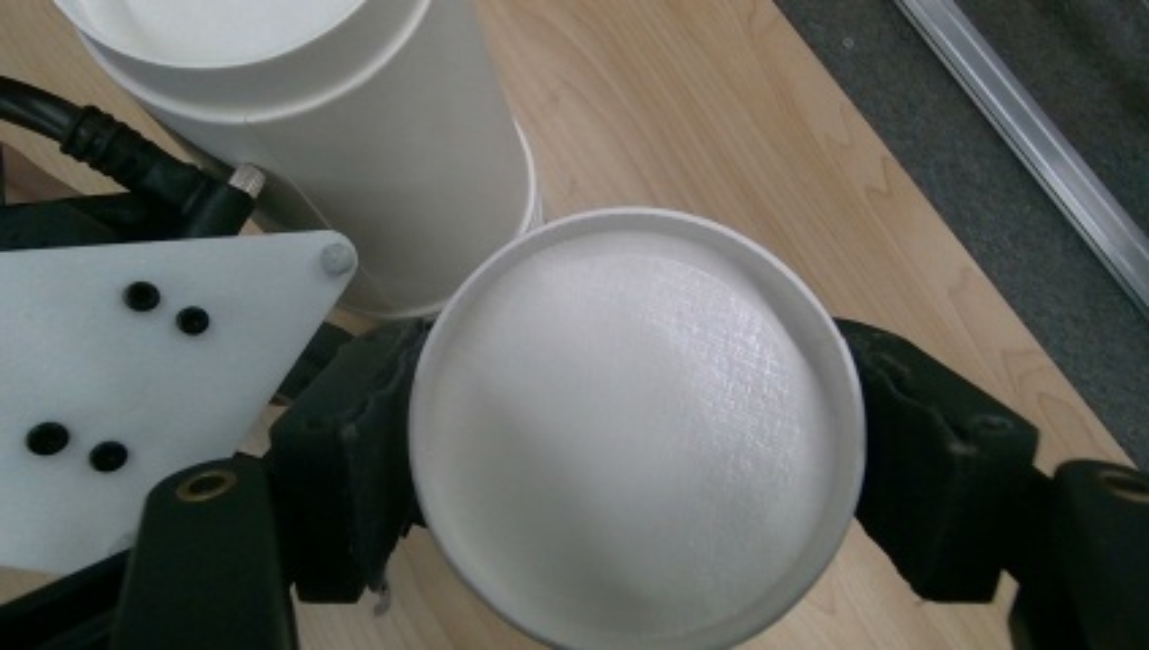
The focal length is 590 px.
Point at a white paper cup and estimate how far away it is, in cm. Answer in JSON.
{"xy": [640, 423], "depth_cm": 8.0}
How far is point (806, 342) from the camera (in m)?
0.08
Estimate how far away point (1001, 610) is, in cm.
31.2
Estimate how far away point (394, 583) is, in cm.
30.5
